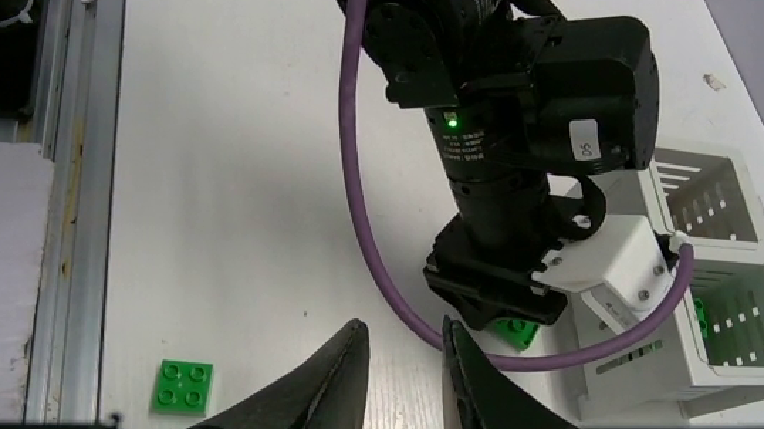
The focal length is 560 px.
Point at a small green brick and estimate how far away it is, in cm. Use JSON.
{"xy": [182, 382], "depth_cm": 35.7}
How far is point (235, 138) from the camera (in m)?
0.46
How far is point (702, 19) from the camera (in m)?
0.73
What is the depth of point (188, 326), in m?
0.39
